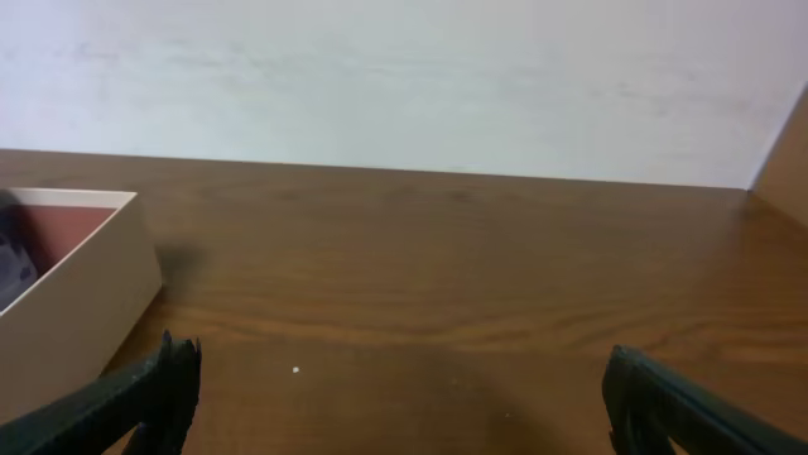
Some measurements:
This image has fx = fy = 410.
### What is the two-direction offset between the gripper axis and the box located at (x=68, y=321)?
left by 0.203 meters, down by 0.085 meters

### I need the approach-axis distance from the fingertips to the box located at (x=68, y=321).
approximately 0.128 meters

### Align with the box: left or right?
left

